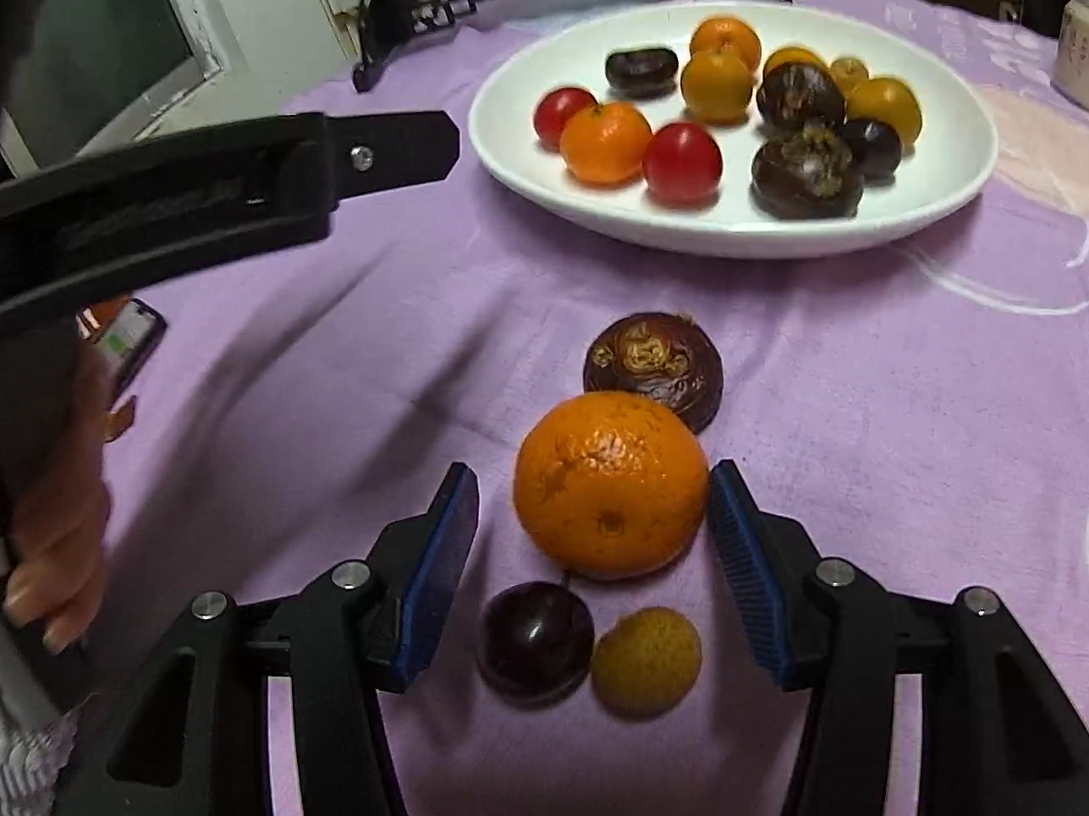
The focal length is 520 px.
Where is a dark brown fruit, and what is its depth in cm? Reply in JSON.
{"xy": [655, 365], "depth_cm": 13.9}
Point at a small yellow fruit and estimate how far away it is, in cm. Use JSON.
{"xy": [646, 659], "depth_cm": 9.3}
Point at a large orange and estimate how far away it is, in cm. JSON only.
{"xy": [610, 482], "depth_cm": 10.4}
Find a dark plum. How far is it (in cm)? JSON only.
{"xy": [534, 643], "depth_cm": 9.5}
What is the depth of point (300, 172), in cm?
6.8
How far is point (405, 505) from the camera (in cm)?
14.4
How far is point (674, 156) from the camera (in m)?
0.180
